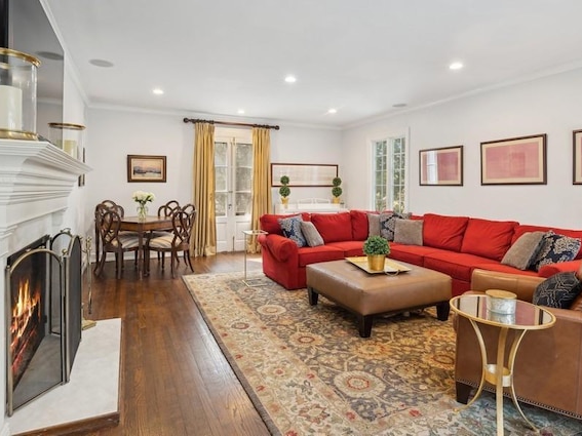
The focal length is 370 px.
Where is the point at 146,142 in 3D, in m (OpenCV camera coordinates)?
(-2.51, -1.32, 6.44)

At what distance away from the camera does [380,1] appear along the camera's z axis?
2.70 meters

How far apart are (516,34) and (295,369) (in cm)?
337

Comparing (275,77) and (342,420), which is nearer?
(342,420)

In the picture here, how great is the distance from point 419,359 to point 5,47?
10.1ft

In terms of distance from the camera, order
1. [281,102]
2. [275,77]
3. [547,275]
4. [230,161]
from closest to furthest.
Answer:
1. [547,275]
2. [275,77]
3. [281,102]
4. [230,161]

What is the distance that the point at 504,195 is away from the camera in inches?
187

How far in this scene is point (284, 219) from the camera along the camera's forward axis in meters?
4.99

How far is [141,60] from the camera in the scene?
3.99m

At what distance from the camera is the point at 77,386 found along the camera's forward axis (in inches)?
86.9

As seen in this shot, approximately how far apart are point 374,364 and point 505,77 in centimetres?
387

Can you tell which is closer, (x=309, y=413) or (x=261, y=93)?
(x=309, y=413)

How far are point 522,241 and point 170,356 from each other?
3.50 metres

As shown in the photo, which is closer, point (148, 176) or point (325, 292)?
point (325, 292)

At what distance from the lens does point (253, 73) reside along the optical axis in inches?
174

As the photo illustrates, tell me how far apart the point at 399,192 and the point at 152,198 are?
4171mm

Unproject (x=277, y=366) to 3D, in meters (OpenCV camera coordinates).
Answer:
(-0.09, 1.04, 2.60)

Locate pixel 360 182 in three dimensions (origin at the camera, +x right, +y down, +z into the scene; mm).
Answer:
(1419, -730, 7502)

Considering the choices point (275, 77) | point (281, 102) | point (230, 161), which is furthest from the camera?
point (230, 161)

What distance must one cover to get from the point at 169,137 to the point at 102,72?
2.17 m

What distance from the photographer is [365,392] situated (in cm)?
227

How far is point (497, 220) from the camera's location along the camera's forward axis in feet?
15.9

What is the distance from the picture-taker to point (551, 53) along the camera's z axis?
3704mm
